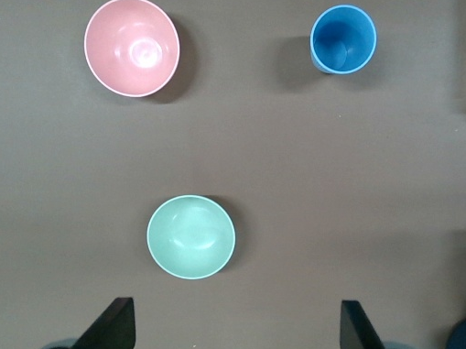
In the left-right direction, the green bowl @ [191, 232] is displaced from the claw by 10.6 centimetres left.
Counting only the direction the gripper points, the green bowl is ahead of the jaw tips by 42.2 centimetres.
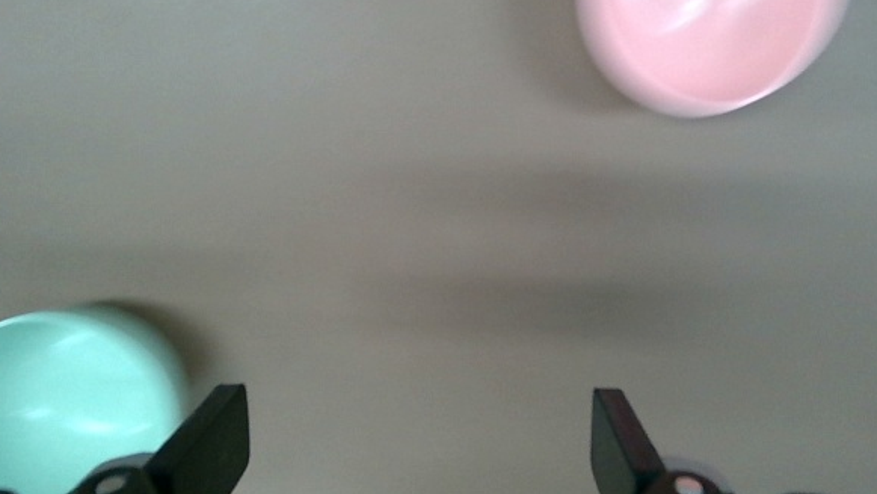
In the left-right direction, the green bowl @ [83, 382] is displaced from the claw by 24.2 centimetres left.
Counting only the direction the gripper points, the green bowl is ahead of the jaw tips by 21.6 centimetres.
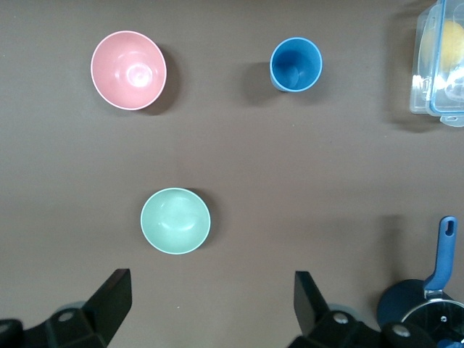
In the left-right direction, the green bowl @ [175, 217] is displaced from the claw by 10.9 centimetres left.
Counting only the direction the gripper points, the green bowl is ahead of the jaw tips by 42.2 centimetres.
